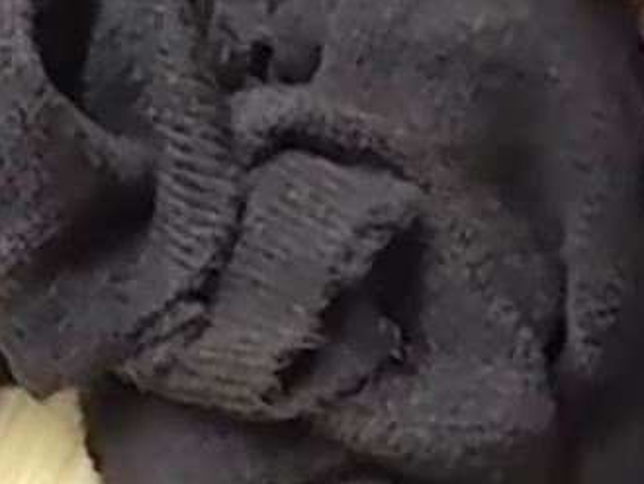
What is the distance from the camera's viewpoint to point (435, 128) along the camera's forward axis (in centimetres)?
66.1

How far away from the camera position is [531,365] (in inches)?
24.65

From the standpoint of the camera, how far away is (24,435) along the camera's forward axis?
26.62 inches

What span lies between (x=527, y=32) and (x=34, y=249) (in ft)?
0.85

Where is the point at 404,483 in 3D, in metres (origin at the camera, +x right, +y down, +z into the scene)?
(0.037, 0.110, 0.613)

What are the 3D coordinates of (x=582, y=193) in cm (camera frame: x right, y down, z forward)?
(12.3, -2.3, 65.6)

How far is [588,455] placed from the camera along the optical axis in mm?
675

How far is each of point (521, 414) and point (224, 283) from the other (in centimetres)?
14.6

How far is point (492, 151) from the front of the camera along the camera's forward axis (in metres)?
0.67

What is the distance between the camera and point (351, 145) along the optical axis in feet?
2.04

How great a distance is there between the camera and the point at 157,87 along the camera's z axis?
61.4 centimetres

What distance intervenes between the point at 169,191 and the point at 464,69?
0.504 feet

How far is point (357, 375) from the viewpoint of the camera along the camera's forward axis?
23.99 inches

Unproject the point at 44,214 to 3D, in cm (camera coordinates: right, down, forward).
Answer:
(-11.7, -1.2, 55.5)

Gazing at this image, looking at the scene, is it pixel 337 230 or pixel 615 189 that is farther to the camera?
pixel 615 189

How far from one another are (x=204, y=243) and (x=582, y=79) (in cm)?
19.4

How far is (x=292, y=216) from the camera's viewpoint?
1.991ft

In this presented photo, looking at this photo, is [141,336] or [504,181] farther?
[504,181]

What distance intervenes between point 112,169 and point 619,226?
24.6 centimetres

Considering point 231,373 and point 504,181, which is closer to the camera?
point 231,373

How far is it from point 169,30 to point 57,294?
0.434 ft
